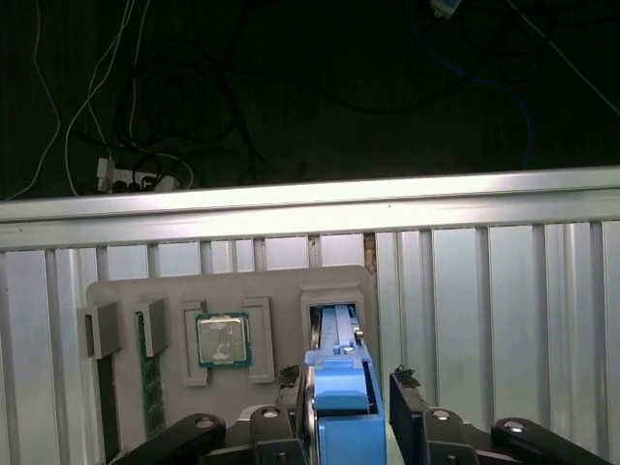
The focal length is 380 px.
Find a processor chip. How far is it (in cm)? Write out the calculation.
Position in the image: (223, 333)
Edge pixels: (197, 341), (247, 338)
Span in the image = sqrt((247 - 197)^2 + (341 - 338)^2) = 50 px
Physical span ≈ 3.4 cm
Distance from the camera = focal length * physical span / span in the image = 380 * 3.4 / 50 = 25.8 cm
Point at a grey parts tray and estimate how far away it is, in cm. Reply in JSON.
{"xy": [153, 349], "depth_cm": 25.4}
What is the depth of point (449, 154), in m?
1.082
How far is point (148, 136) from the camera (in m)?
1.122
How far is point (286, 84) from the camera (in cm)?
109.1
